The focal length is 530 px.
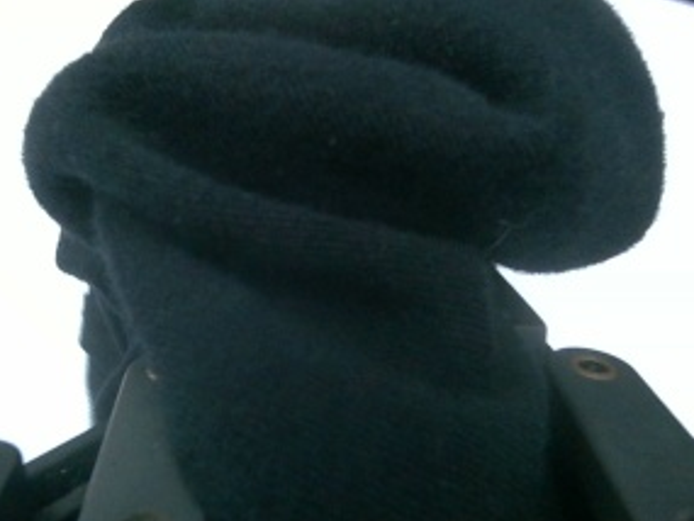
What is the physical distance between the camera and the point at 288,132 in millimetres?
63

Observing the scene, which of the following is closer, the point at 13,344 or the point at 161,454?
the point at 161,454

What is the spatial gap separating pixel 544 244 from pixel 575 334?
140 millimetres

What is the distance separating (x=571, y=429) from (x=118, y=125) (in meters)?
0.07

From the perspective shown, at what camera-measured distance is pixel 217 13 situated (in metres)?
0.07

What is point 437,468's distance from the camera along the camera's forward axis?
0.06 metres

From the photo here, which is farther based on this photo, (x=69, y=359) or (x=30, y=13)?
(x=30, y=13)

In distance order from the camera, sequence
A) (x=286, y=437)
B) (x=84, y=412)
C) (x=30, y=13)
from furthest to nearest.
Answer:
(x=30, y=13) > (x=84, y=412) > (x=286, y=437)

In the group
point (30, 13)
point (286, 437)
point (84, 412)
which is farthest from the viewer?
point (30, 13)

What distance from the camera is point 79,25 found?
0.977ft

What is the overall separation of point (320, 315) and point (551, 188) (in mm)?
33

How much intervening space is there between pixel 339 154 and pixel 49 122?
3.8 cm

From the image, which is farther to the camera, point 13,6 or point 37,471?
point 13,6

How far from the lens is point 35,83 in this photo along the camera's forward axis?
261 mm

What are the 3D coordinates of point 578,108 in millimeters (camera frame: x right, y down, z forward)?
(28, -19, 67)

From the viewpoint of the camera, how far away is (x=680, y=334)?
205 mm

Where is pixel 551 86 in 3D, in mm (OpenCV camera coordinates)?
(25, -21, 66)

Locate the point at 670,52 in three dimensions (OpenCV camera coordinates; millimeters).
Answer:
(192, -125, 329)

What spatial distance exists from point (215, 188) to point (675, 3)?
1.371 ft

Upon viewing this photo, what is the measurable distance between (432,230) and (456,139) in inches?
0.47

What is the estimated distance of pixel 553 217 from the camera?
0.237ft

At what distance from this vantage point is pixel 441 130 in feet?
0.21

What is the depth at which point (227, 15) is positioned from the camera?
0.07m
